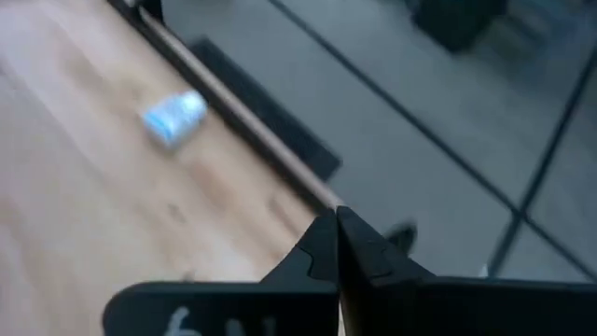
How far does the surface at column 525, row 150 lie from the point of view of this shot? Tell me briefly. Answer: The camera is 207 centimetres from the surface at column 525, row 150.
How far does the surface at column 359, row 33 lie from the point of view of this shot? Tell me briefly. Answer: The camera is 218 centimetres from the surface at column 359, row 33.
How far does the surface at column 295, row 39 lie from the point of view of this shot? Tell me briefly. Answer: The camera is 195 centimetres from the surface at column 295, row 39.
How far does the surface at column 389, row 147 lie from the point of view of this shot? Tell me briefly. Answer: The camera is 171 centimetres from the surface at column 389, row 147.
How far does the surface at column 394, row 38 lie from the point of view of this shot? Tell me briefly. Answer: The camera is 227 centimetres from the surface at column 394, row 38.
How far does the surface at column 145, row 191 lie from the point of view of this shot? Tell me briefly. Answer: The camera is 39 centimetres from the surface at column 145, row 191.
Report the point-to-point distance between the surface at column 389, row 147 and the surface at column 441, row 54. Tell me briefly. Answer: approx 116 centimetres
